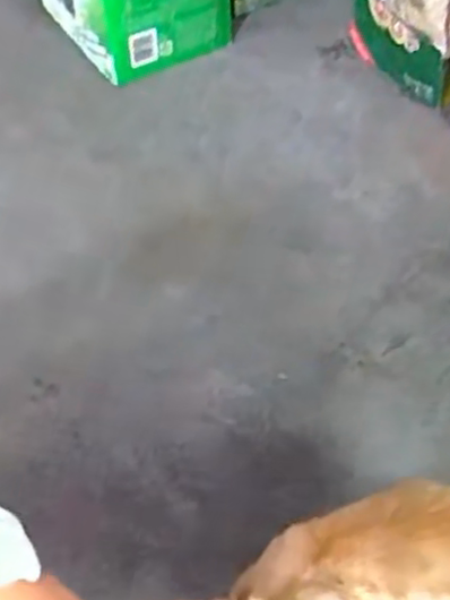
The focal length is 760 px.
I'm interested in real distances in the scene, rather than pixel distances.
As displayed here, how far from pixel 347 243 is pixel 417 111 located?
0.294 metres

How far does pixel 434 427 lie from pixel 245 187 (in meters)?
0.421

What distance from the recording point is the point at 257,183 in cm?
104.9

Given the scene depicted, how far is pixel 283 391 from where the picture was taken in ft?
2.837

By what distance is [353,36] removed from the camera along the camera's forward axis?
1218 millimetres

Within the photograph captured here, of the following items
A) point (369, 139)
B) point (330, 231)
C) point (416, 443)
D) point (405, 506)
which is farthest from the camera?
point (369, 139)

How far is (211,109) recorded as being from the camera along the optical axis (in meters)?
1.166

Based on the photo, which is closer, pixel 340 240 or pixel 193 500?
pixel 193 500

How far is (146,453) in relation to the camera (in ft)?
2.777

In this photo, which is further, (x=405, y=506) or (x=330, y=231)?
(x=330, y=231)

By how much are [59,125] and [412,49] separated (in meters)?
0.540

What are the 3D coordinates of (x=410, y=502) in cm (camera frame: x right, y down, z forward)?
(12.8, 13.9, 51.0)

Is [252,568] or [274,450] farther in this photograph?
[274,450]

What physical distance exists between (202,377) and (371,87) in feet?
1.895

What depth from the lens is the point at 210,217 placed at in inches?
40.30

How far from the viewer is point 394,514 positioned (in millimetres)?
506

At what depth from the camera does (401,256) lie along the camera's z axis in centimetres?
97.4

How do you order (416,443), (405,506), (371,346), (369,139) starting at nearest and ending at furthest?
1. (405,506)
2. (416,443)
3. (371,346)
4. (369,139)

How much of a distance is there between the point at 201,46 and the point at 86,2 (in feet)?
0.614

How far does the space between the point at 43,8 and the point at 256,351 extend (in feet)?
2.477

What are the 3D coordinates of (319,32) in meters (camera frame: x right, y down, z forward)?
(0.158, -0.443, 1.280)

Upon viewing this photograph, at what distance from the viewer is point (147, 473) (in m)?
0.834

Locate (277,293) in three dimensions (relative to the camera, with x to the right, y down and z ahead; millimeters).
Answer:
(67, -7, 958)
